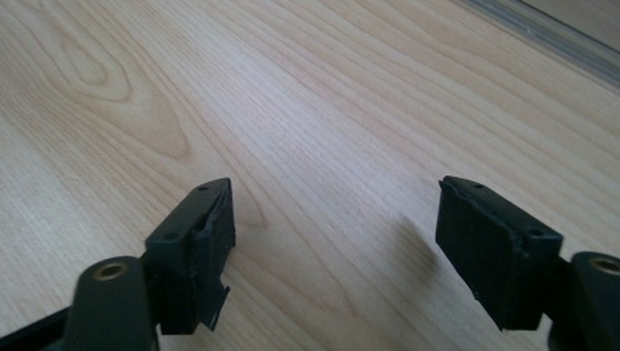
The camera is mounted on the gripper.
Comparing point (154, 258) and point (420, 95), the more distant object is point (420, 95).
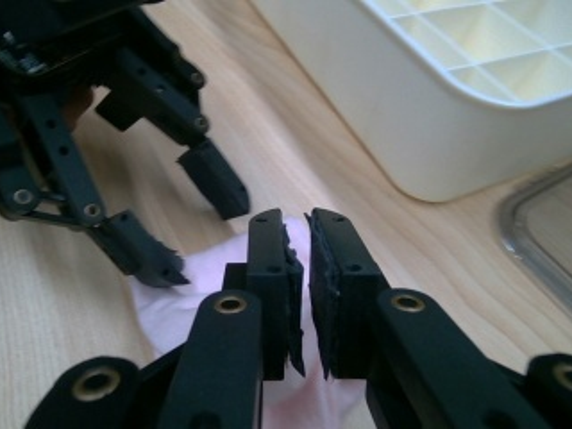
Comparing point (404, 161) and point (59, 233), the more distant object is point (404, 161).
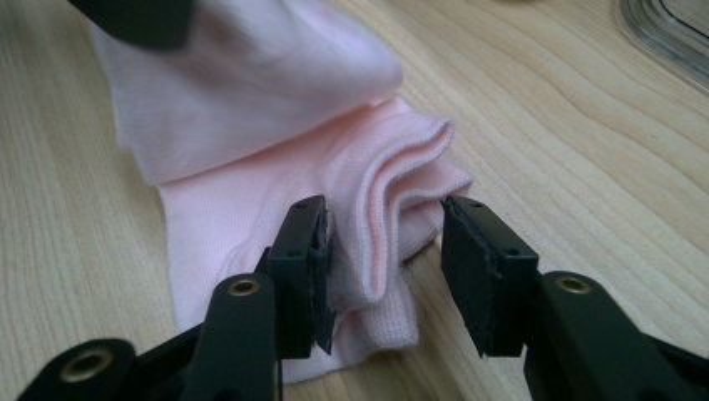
Comparing point (69, 20) and point (601, 141), the more distant object is point (69, 20).
